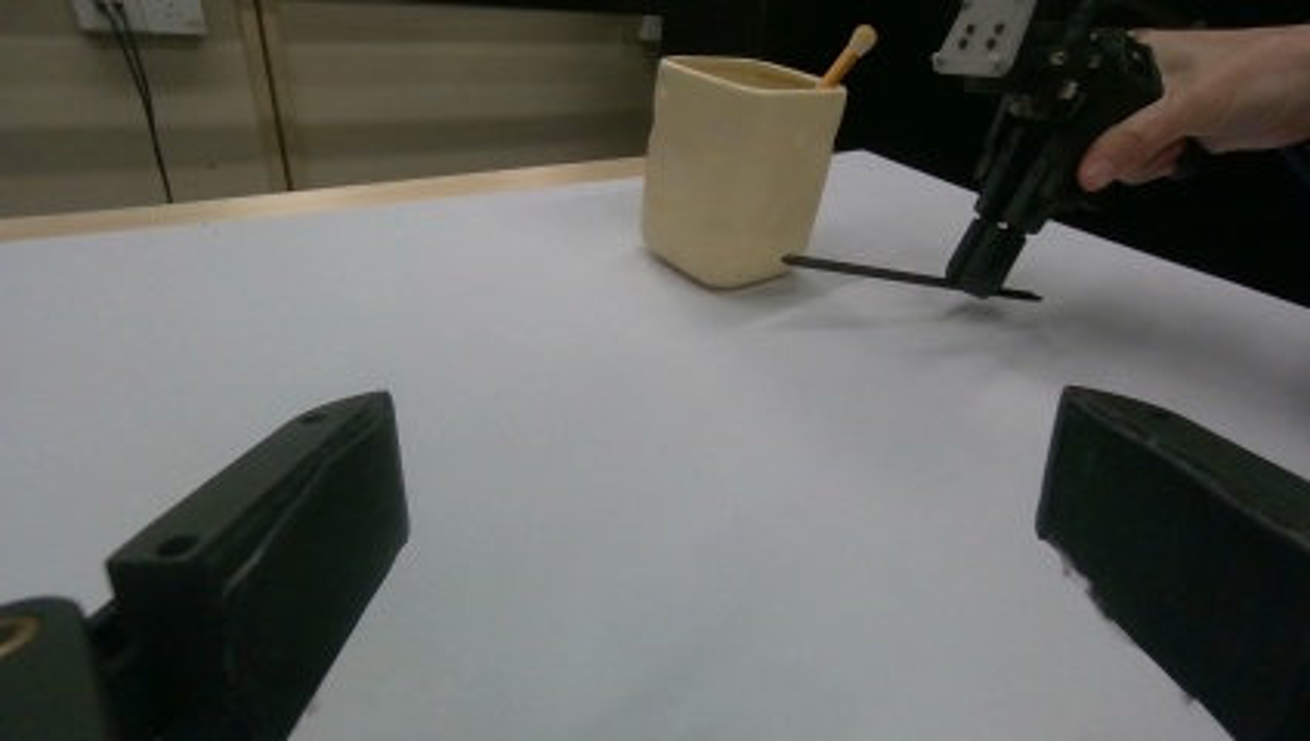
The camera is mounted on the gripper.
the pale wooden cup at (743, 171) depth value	33.9 cm
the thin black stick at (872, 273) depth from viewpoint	39.3 cm
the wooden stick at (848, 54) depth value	35.1 cm
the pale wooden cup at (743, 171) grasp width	9.6 cm
